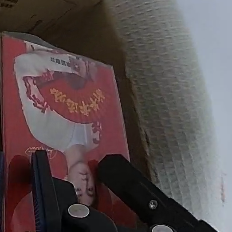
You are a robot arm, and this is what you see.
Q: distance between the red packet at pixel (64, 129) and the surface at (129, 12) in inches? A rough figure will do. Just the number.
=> 7
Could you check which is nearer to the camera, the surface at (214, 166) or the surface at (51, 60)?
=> surface at (51, 60)
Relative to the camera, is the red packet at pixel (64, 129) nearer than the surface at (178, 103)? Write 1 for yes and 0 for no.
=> 1
